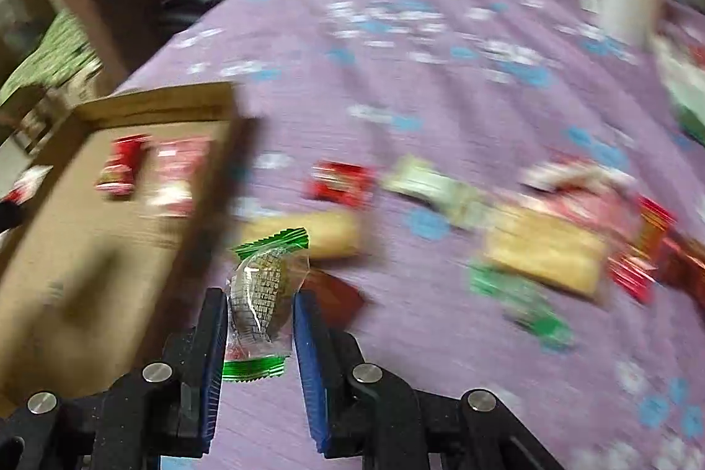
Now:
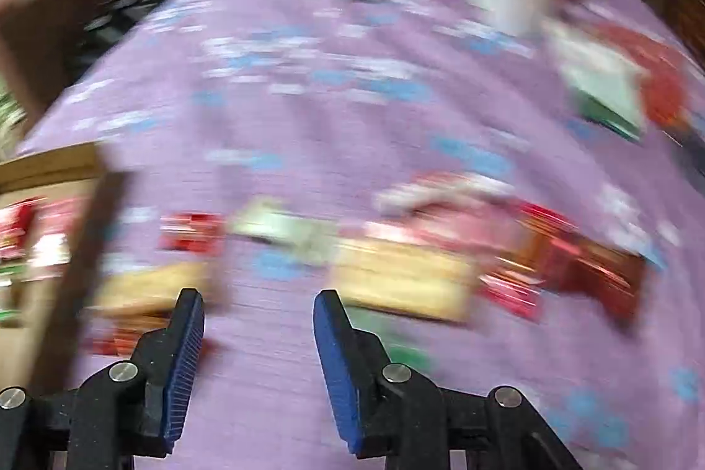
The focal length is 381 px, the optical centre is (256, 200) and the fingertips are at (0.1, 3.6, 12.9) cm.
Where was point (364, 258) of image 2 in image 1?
[515, 225]
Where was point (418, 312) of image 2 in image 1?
[556, 281]
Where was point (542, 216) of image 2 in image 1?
[655, 211]
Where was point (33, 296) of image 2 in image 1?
[150, 234]
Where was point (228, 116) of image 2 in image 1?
[363, 76]
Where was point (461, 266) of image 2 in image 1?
[597, 244]
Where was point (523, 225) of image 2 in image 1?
[642, 216]
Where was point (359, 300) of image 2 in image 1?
[508, 264]
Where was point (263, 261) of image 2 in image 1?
[413, 219]
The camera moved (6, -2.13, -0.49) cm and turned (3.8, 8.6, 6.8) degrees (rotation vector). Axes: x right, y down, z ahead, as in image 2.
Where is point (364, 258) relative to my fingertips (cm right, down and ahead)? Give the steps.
Same point in image 1: (515, 225)
Lens distortion: too large to triangulate
Estimated depth ≈ 19.9 cm
Right of the camera ≈ 5.8 cm
Down from the camera ≈ 3.1 cm
Offset = (right, down, depth) − fingertips = (5.8, 3.1, 19.9) − (0.1, 3.6, 12.9) = (5.7, -0.5, 7.0) cm
Between the fingers? no
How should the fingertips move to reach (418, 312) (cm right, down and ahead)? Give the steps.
Same point in image 1: (556, 281)
Lens distortion: too large to triangulate
Estimated depth ≈ 18.0 cm
Right of the camera ≈ 8.4 cm
Down from the camera ≈ 5.8 cm
Offset = (right, down, depth) − fingertips = (8.4, 5.8, 18.0) − (0.1, 3.6, 12.9) = (8.3, 2.2, 5.1) cm
Between the fingers? no
